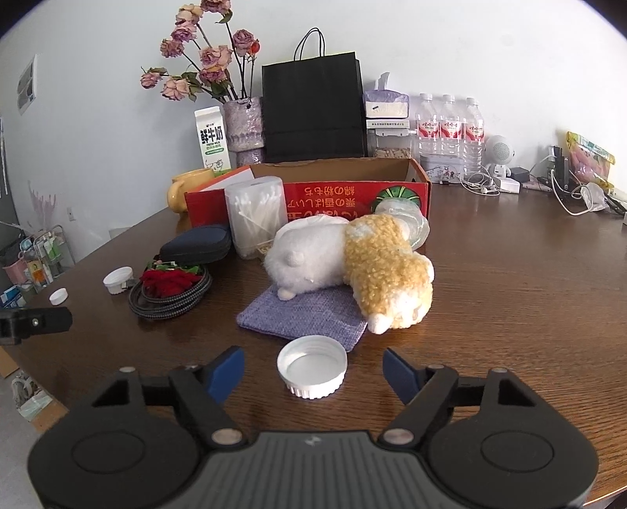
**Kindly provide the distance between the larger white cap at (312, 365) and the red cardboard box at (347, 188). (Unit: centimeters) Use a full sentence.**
distance from the larger white cap at (312, 365) to the red cardboard box at (347, 188) is roughly 22.0cm

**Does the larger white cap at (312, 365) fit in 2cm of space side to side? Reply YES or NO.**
NO

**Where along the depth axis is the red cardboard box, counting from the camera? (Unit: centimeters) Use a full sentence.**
Looking through the camera, the red cardboard box is about 31.9cm away.

